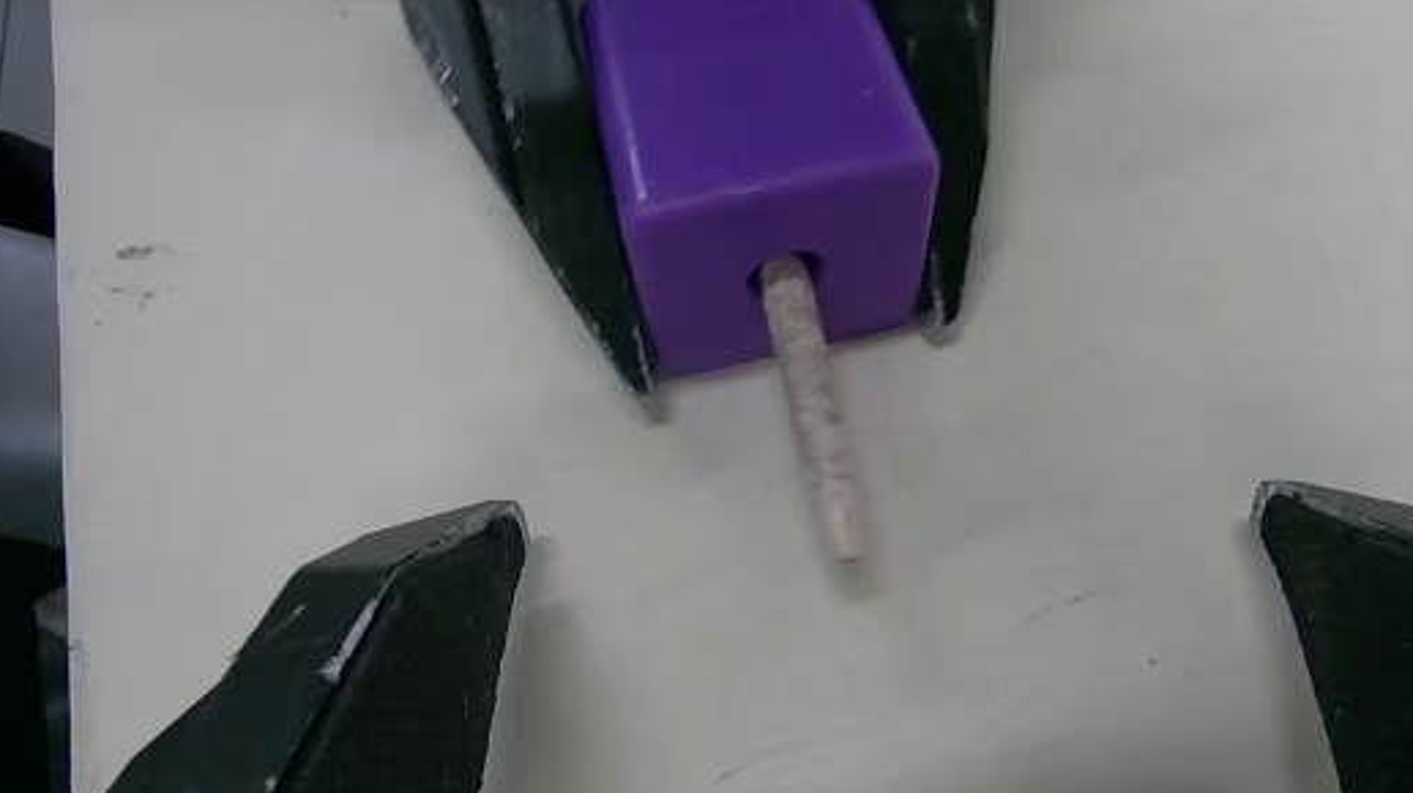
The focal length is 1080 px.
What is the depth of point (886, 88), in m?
0.103
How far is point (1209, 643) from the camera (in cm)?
10.5
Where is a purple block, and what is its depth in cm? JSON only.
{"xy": [763, 127], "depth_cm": 10.2}
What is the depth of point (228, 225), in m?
0.132
